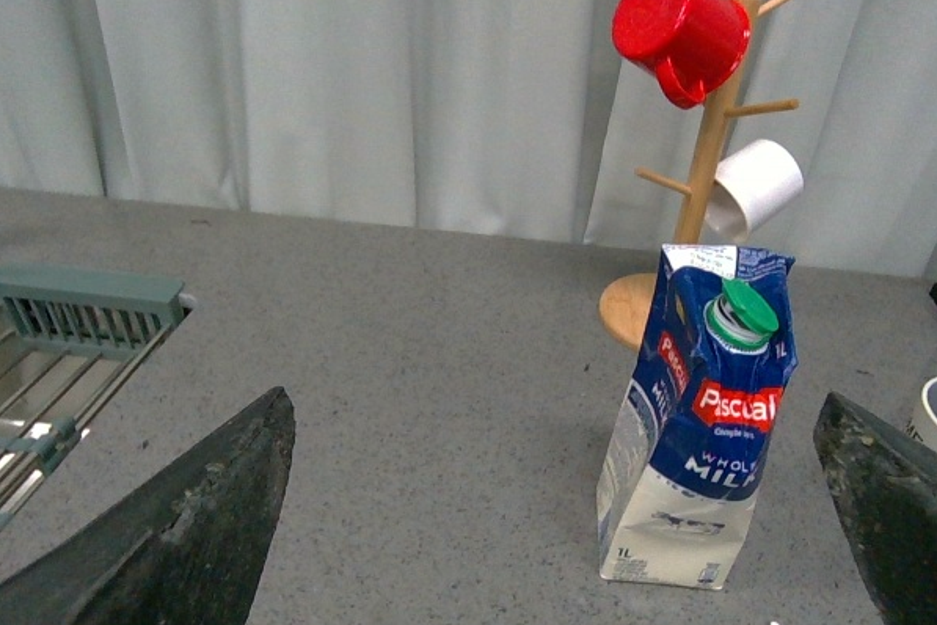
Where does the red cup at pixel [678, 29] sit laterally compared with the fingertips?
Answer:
108 mm right
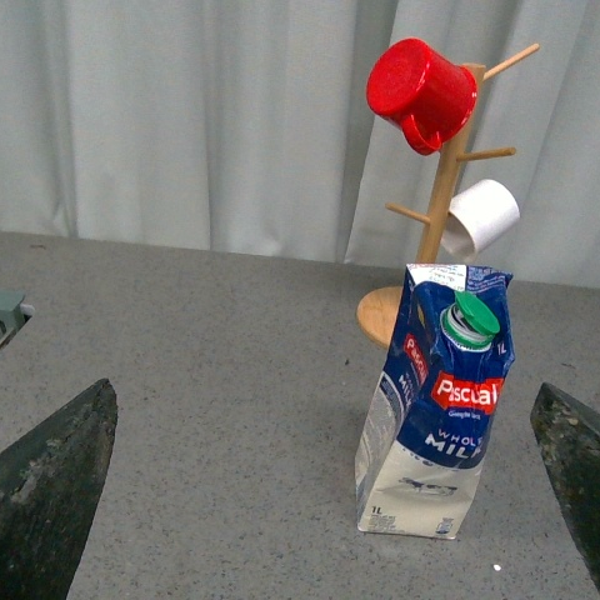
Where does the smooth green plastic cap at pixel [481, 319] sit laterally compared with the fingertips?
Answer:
105 mm right
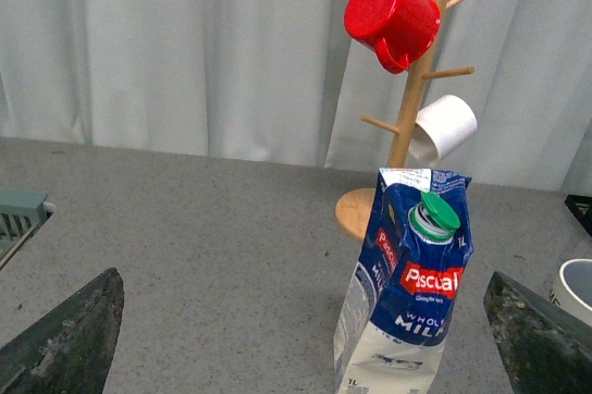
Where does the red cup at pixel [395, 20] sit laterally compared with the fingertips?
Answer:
114 mm right
